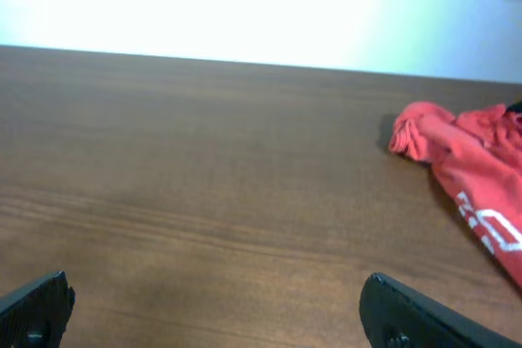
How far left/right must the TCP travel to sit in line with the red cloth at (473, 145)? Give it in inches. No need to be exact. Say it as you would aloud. eleven inches to the right
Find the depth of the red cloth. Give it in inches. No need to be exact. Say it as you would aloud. thirteen inches
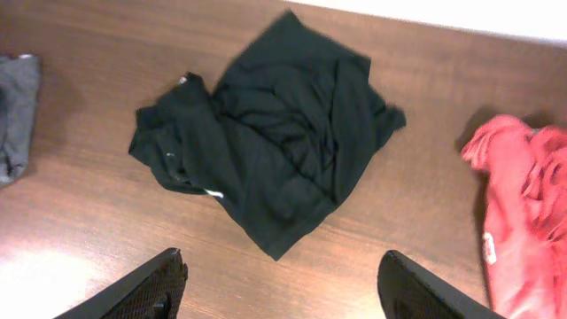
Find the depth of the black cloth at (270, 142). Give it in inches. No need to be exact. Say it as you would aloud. nineteen inches
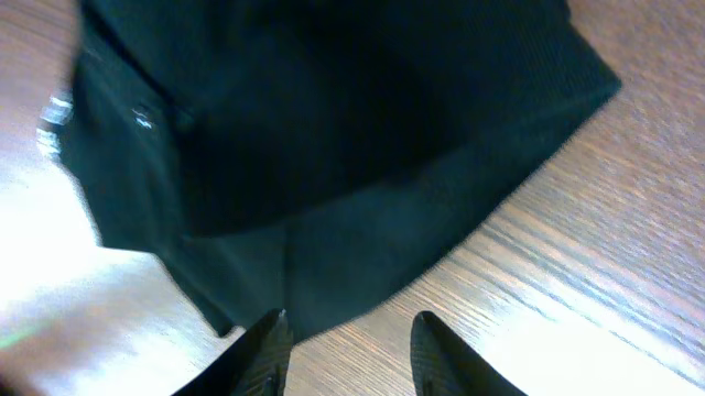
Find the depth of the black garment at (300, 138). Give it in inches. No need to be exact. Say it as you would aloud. six inches
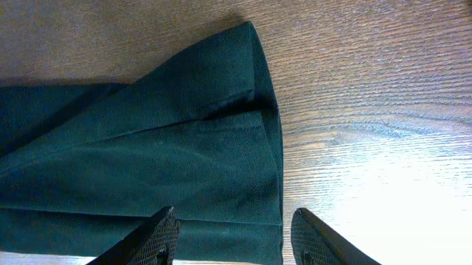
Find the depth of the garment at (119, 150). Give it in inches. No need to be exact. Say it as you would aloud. eight inches
